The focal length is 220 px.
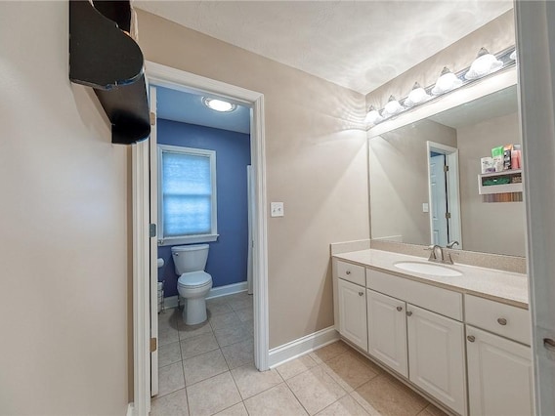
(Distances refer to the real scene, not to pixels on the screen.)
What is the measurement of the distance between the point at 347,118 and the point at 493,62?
99 centimetres

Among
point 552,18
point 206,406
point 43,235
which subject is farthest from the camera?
point 206,406

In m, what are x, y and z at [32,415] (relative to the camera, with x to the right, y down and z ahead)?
(-0.41, 0.35, 0.37)

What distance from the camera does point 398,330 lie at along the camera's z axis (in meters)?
1.37

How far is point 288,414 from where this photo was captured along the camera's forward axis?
1.23 meters

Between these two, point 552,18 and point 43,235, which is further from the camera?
point 43,235

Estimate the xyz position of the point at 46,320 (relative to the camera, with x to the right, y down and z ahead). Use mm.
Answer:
(-434, 212, 413)

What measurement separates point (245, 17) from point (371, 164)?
1.58 meters

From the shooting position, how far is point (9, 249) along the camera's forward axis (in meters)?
0.32

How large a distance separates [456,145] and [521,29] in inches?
62.7

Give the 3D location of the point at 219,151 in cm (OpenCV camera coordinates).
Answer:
(-81, -78, 305)

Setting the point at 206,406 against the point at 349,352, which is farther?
the point at 349,352

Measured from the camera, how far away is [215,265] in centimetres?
300

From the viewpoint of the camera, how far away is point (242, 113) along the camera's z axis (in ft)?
8.59

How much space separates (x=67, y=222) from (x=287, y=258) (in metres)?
1.37

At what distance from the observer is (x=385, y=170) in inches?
82.1

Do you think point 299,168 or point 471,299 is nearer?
point 471,299

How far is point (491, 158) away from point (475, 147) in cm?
13

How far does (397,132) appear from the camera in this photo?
199 centimetres

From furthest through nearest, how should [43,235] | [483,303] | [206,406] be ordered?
[206,406] > [483,303] > [43,235]

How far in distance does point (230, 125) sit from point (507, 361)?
10.3ft

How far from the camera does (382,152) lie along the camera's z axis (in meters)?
2.10

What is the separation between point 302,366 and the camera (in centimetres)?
160
